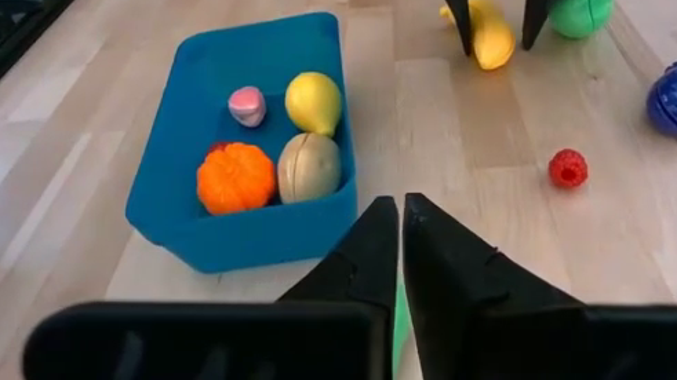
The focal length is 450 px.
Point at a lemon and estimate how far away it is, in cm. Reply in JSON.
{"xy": [312, 92], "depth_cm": 32.5}
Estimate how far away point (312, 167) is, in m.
0.276
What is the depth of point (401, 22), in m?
0.449
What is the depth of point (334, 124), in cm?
33.0
